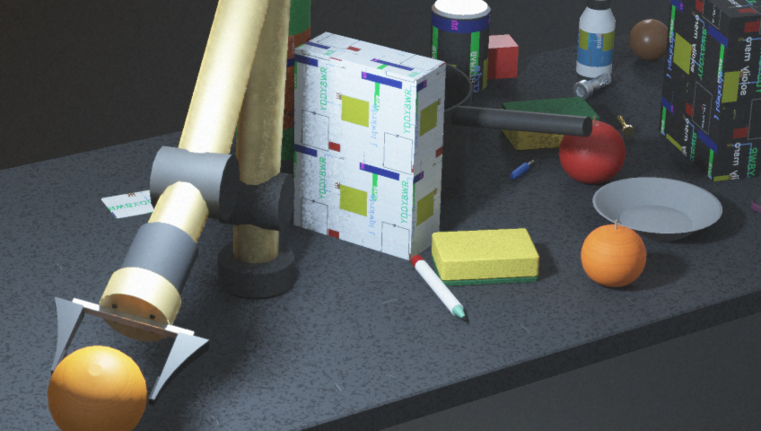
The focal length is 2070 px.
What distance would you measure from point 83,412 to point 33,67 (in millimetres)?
3249

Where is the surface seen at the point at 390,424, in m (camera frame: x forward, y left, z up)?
(1.953, -0.010, -0.197)

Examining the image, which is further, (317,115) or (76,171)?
(76,171)

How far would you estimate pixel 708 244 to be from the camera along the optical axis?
7.386ft

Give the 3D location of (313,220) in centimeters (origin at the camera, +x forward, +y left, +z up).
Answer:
(225.2, 7.3, -0.5)

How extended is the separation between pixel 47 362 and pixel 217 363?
16.4 centimetres

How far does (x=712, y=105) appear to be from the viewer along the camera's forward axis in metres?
2.378

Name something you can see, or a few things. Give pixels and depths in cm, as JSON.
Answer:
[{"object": "box", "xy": [368, 144], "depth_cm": 217.2}, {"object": "ball", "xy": [649, 39], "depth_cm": 270.1}]

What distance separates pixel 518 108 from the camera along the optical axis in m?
2.489

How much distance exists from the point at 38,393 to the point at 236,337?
21.3 cm

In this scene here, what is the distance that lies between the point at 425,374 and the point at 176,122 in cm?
264.7

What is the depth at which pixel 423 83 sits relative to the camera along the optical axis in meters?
2.122

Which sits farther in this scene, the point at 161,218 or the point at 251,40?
the point at 251,40

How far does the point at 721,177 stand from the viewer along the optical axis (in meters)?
2.398

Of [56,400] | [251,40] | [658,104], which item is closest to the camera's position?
[56,400]

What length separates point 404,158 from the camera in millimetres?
2153

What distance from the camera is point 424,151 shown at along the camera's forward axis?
2164 mm

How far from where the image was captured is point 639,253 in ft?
6.987
